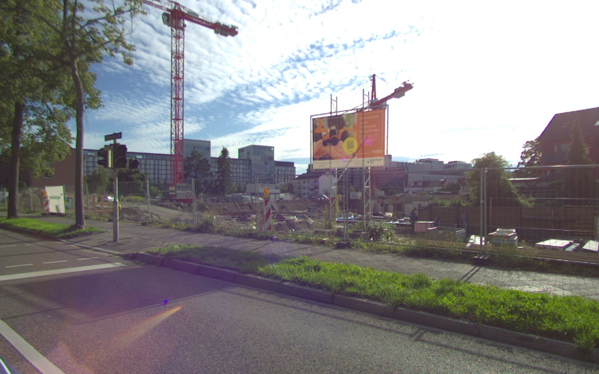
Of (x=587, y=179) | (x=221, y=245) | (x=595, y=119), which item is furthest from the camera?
(x=595, y=119)

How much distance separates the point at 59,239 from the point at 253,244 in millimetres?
7508

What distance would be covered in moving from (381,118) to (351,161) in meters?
1.76

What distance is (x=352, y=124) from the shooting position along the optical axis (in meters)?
12.7

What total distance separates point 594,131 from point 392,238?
158ft

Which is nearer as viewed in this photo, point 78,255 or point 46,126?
point 78,255

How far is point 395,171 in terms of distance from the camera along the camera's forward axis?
8934mm

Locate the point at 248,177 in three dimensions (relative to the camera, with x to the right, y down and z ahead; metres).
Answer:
(-1.72, -0.30, 12.12)

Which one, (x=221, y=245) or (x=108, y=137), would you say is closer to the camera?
(x=221, y=245)

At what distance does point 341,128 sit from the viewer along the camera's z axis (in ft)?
42.8

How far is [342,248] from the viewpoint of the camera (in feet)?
31.4

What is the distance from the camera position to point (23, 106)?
18.9m

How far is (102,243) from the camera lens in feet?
36.5

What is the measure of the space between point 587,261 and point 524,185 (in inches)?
1739

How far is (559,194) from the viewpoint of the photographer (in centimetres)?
3975

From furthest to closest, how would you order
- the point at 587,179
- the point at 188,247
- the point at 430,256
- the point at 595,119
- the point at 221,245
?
the point at 595,119 > the point at 587,179 > the point at 221,245 > the point at 188,247 > the point at 430,256

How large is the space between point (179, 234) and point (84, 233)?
12.1ft

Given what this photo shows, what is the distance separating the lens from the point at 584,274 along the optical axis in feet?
22.0

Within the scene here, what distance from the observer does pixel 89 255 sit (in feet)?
30.6

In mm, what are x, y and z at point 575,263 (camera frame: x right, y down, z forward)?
(5367, 1438, 7034)

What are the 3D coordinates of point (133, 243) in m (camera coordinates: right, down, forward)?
(-5.14, 1.71, 10.96)

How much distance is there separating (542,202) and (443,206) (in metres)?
9.77
